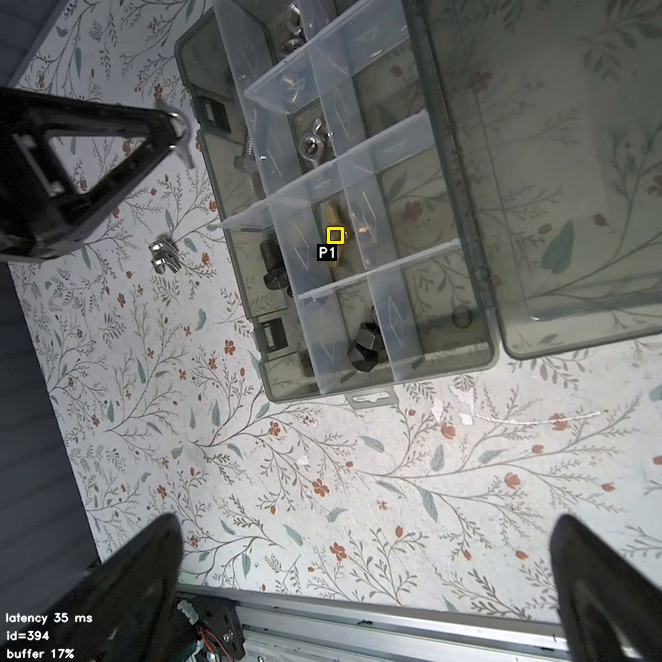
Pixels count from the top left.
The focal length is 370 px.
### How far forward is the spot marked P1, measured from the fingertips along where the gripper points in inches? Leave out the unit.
9.4

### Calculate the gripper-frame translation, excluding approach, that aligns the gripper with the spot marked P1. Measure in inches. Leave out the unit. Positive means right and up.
(-0.9, +0.4)

